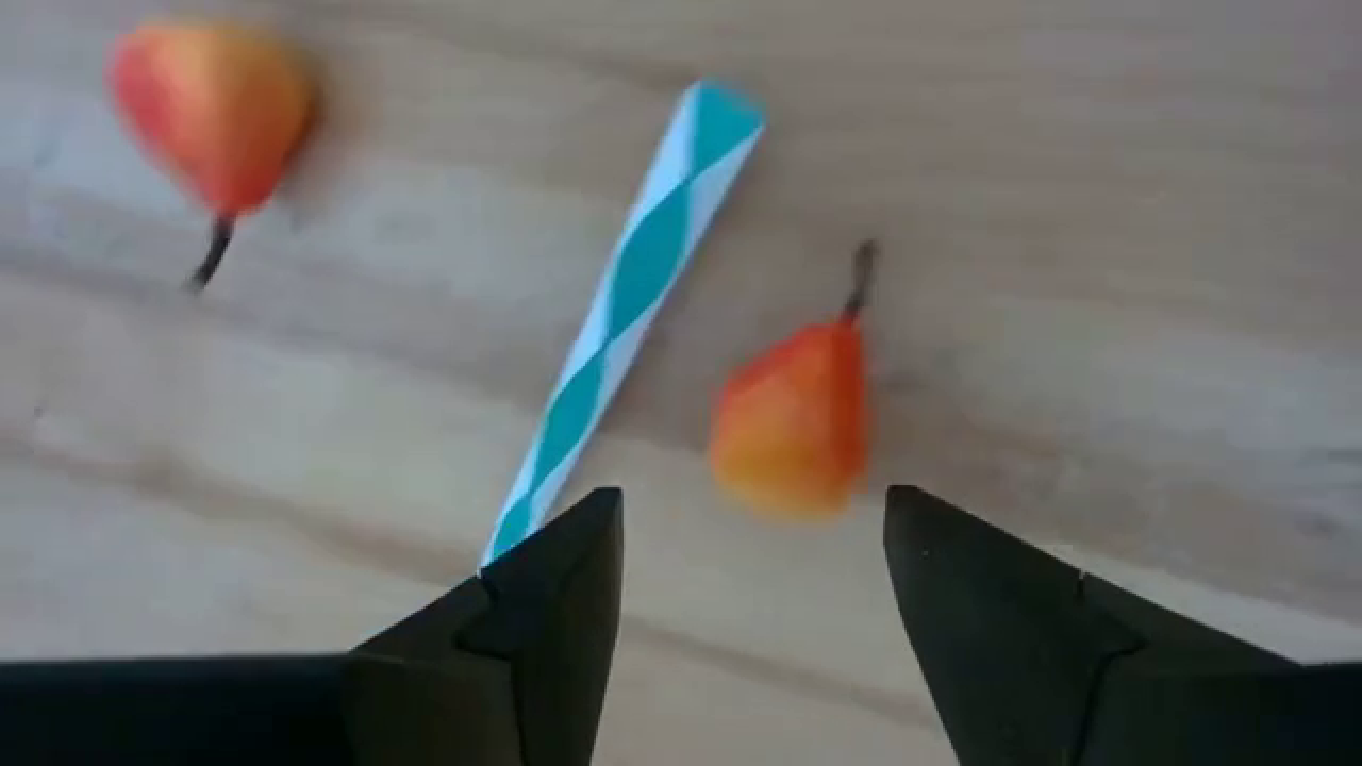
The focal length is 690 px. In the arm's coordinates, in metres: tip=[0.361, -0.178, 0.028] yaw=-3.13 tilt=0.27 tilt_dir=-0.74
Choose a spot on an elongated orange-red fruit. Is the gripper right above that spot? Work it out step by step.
Elongated orange-red fruit: at (792, 428)
Spot straight below the gripper: (754, 497)
Gap right in the picture ≈ 0.006 m
Gap up in the picture ≈ 0.013 m
Picture right, in the arm's axes = (cos(yaw), sin(yaw)) = (cos(-3.13), sin(-3.13)) = (-1.000, -0.012)
Picture up, in the arm's axes = (-sin(yaw), cos(yaw)) = (0.012, -1.000)
Move = gap right × picture right + gap up × picture up = 0.006 × (-1.000, -0.012) + 0.013 × (0.012, -1.000) = (-0.006, -0.013) m
Goal = tip + move = (0.361, -0.178) + (-0.006, -0.013) = (0.355, -0.191) m
Length of the move = √((-0.006)² + (-0.013)²) = 0.014 m
Lined up (within 0.02 m)? 0.014 < 0.02, so yes
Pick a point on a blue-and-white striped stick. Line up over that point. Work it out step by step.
Blue-and-white striped stick: at (716, 126)
Spot straight below the gripper: (754, 497)
Gap right in the picture ≈ -0.009 m
Gap up in the picture ≈ 0.062 m
Picture right, in the arm's axes = (cos(yaw), sin(yaw)) = (cos(-3.13), sin(-3.13)) = (-1.000, -0.012)
Picture up, in the arm's axes = (-sin(yaw), cos(yaw)) = (0.012, -1.000)
Move = gap right × picture right + gap up × picture up = -0.009 × (-1.000, -0.012) + 0.062 × (0.012, -1.000) = (0.010, -0.062) m
Goal = tip + move = (0.361, -0.178) + (0.010, -0.062) = (0.371, -0.240) m
Length of the move = √(0.010² + (-0.062)²) = 0.063 m
Lined up to begin with (within 0.02 m)? 0.063 ≥ 0.02, so no
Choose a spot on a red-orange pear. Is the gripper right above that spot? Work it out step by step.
Red-orange pear: at (216, 94)
Spot straight below the gripper: (754, 497)
Gap right in the picture ≈ -0.097 m
Gap up in the picture ≈ 0.069 m
Picture right, in the arm's axes = (cos(yaw), sin(yaw)) = (cos(-3.13), sin(-3.13)) = (-1.000, -0.012)
Picture up, in the arm's axes = (-sin(yaw), cos(yaw)) = (0.012, -1.000)
Move = gap right × picture right + gap up × picture up = -0.097 × (-1.000, -0.012) + 0.069 × (0.012, -1.000) = (0.098, -0.068) m
Goal = tip + move = (0.361, -0.178) + (0.098, -0.068) = (0.459, -0.246) m
Length of the move = √(0.098² + (-0.068)²) = 0.119 m
Lined up (within 0.02 m)? 0.119 ≥ 0.02, so no
